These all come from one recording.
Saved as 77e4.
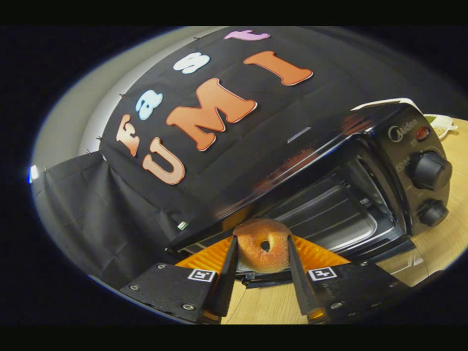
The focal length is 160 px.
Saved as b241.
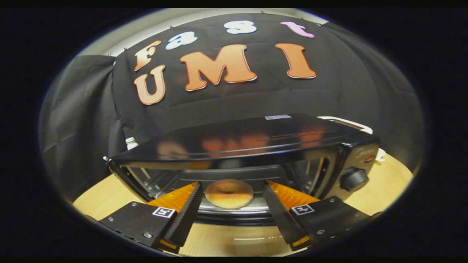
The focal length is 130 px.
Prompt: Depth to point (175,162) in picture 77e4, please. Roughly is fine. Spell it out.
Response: eight hundred thirty-eight millimetres

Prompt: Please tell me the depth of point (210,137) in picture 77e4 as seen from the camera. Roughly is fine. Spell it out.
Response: seven hundred twenty-five millimetres

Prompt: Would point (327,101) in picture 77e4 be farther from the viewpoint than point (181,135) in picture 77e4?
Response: nope

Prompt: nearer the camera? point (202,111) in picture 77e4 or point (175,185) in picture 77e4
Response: point (202,111) in picture 77e4

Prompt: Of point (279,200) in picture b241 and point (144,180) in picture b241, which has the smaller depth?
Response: point (279,200) in picture b241

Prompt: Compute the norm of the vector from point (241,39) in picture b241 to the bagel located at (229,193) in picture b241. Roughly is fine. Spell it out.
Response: seven hundred seventy millimetres

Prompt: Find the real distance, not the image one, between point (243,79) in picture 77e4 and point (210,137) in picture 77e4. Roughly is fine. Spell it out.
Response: three hundred forty-one millimetres

